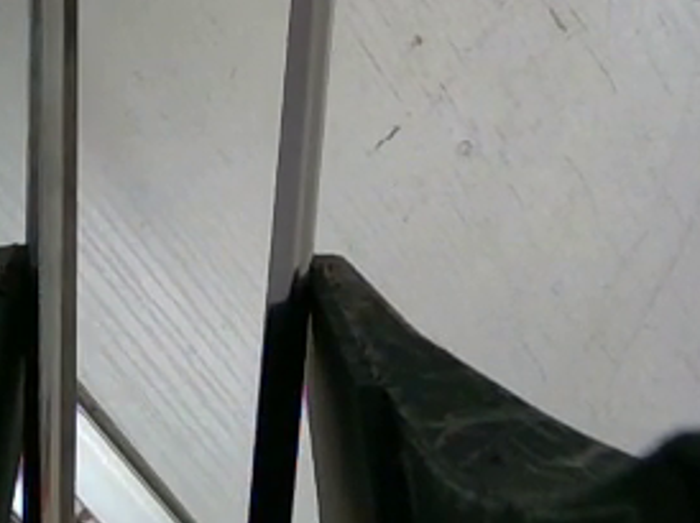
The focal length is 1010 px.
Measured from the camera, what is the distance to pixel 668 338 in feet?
1.092

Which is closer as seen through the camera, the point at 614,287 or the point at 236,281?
the point at 236,281

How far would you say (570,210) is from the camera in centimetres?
31.1

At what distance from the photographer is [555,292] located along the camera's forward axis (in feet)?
1.049

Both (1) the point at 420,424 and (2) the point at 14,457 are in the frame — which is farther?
(2) the point at 14,457

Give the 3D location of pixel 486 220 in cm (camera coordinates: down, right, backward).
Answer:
(-1.3, 4.0, -30.7)

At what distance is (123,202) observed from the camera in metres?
0.282

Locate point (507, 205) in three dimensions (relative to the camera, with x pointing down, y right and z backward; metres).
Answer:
(-0.017, 0.046, -0.307)

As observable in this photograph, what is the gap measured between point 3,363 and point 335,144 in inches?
6.96

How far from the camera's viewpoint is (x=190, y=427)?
31.0 cm

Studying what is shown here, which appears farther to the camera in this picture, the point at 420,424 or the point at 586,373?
the point at 586,373

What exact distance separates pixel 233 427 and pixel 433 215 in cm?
8.9

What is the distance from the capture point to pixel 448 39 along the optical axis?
0.286 m

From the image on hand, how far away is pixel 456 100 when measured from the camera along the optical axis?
292 millimetres

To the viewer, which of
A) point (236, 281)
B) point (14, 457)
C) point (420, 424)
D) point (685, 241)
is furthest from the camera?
point (685, 241)

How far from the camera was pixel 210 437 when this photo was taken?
0.313 metres

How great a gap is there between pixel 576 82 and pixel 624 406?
0.107m

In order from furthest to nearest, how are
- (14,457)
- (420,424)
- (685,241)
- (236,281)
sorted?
(685,241) > (236,281) > (14,457) > (420,424)

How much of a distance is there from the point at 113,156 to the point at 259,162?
42 millimetres

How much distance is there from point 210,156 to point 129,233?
0.033m

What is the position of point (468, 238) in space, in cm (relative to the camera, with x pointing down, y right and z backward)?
(-0.7, 3.4, -30.8)

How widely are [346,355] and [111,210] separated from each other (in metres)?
0.193

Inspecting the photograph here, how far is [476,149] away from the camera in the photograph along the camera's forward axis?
0.299 meters
